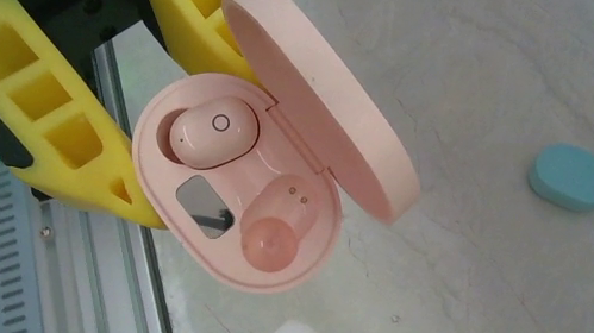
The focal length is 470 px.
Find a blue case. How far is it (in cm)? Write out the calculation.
Position in the image: (571, 175)
Endpoints: (560, 207), (587, 151)
Size in the image = √((587 − 560)² + (207 − 151)²) = 62 px
Actual size ≈ 4.5 cm
Distance from the camera = focal length × actual size / size in the image = 470 × 4.5 / 62 = 34.1 cm
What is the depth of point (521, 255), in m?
0.351
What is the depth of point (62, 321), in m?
0.357
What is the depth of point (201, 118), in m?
0.109
